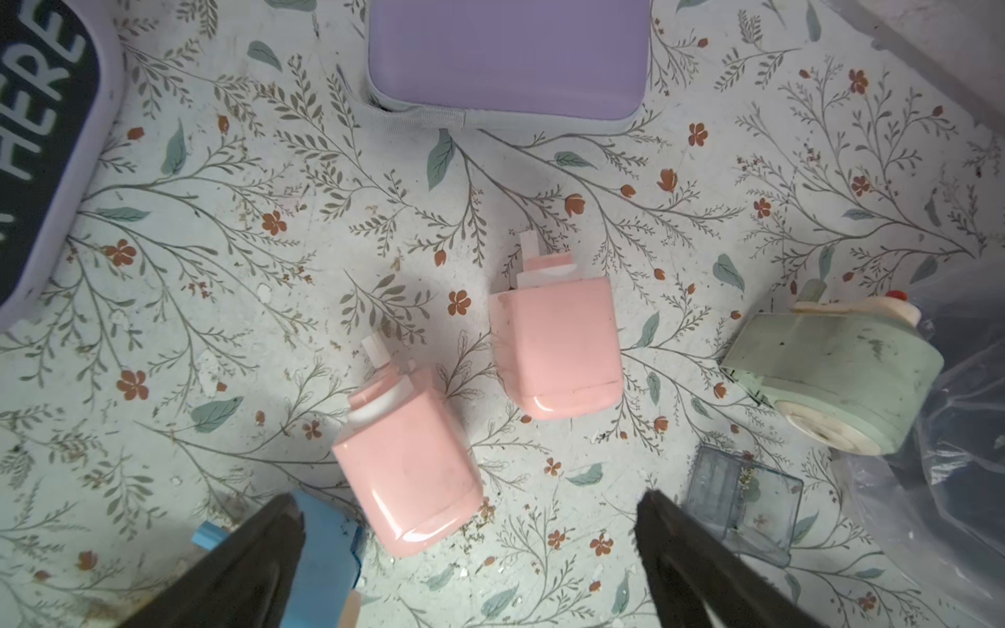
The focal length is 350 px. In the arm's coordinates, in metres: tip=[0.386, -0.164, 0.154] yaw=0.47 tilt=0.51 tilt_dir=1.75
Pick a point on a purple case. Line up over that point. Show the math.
Purple case: pixel (518, 62)
Spot straight below the gripper: (455, 426)
Gap right in the picture ≈ 0.039 m
Gap up in the picture ≈ 0.182 m
Picture right, in the arm's axes = (cos(yaw), sin(yaw)) = (cos(0.47), sin(0.47)) = (0.892, 0.453)
Picture up, in the arm's axes = (-sin(yaw), cos(yaw)) = (-0.453, 0.892)
Move = gap right × picture right + gap up × picture up = 0.039 × (0.892, 0.453) + 0.182 × (-0.453, 0.892) = (-0.048, 0.180) m
New position = tip + move = (0.386, -0.164) + (-0.048, 0.180) = (0.338, 0.016) m
Length of the move = √((-0.048)² + 0.180²) = 0.186 m
Lined up before the move (within 0.02 m)? 0.186 ≥ 0.02, so no
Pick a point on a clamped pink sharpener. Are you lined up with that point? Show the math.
Clamped pink sharpener: pixel (556, 347)
Spot straight below the gripper: (455, 426)
Gap right in the picture ≈ 0.048 m
Gap up in the picture ≈ 0.034 m
Picture right, in the arm's axes = (cos(yaw), sin(yaw)) = (cos(0.47), sin(0.47)) = (0.892, 0.453)
Picture up, in the arm's axes = (-sin(yaw), cos(yaw)) = (-0.453, 0.892)
Move = gap right × picture right + gap up × picture up = 0.048 × (0.892, 0.453) + 0.034 × (-0.453, 0.892) = (0.027, 0.052) m
New position = tip + move = (0.386, -0.164) + (0.027, 0.052) = (0.413, -0.112) m
Length of the move = √(0.027² + 0.052²) = 0.059 m
Lined up (within 0.02 m)? 0.059 ≥ 0.02, so no
